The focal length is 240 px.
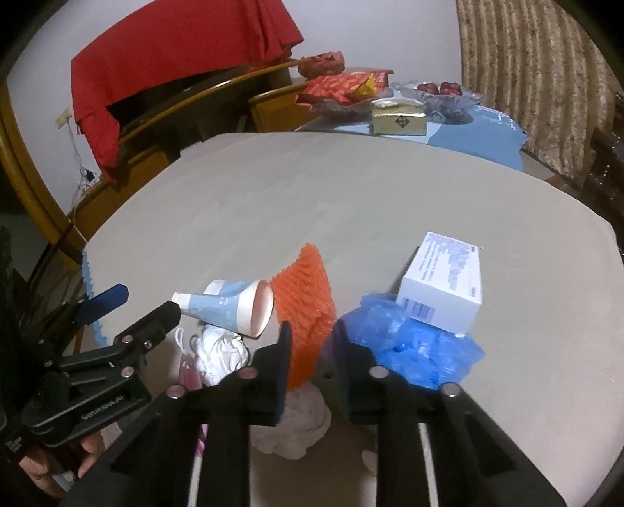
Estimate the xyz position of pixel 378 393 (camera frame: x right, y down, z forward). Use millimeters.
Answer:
(22, 43, 71)

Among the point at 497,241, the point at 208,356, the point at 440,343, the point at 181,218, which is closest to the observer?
the point at 440,343

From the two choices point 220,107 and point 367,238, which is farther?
point 220,107

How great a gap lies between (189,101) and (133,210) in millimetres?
598

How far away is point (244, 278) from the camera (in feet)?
0.880

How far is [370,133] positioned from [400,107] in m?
0.094

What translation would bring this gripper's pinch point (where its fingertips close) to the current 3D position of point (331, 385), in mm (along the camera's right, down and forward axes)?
(13, 56, 40)

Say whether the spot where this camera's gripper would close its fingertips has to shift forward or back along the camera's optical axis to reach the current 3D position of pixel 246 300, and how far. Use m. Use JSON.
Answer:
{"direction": "forward", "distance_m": 0.053}

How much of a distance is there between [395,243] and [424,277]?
0.115 metres

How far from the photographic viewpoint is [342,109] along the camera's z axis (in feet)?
1.541

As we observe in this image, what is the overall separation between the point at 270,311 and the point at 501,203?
13.34 inches

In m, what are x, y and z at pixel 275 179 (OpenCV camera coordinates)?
(-0.065, -0.155, 0.406)

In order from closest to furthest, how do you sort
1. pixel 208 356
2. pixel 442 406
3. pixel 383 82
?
1. pixel 442 406
2. pixel 208 356
3. pixel 383 82

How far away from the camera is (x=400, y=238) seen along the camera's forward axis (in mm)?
256

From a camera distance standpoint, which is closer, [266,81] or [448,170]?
[448,170]

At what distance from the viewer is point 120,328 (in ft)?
0.852

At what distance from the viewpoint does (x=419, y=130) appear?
41.5 cm

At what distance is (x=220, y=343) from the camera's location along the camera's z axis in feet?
0.573

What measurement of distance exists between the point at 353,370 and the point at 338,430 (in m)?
0.107

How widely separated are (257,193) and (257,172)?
0.295ft

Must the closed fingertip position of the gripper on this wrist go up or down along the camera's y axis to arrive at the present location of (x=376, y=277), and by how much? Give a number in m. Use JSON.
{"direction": "up", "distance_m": 0.025}

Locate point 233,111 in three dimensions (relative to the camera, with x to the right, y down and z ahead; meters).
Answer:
(-0.442, -0.868, 1.093)

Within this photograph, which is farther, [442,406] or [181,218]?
[181,218]

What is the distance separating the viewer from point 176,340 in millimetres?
224

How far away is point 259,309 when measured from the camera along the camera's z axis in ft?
0.675

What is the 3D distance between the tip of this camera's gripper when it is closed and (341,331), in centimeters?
2.3

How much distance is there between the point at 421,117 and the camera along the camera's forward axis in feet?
1.285
